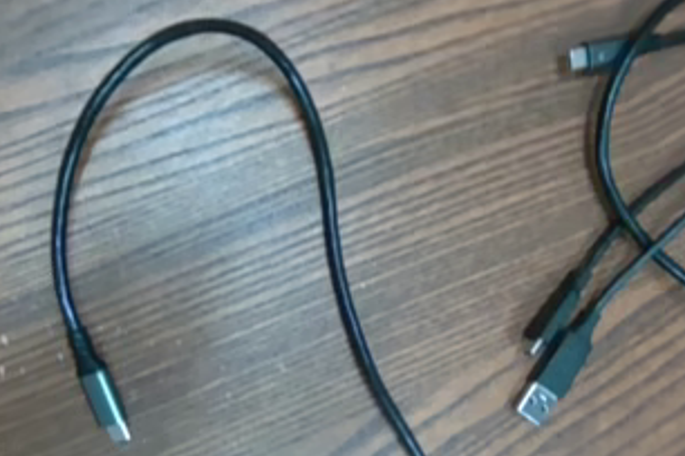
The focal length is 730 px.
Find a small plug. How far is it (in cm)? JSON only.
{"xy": [562, 363], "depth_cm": 28.0}
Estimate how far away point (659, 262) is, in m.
0.286
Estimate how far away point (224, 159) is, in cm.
26.2
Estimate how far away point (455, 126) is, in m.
0.275
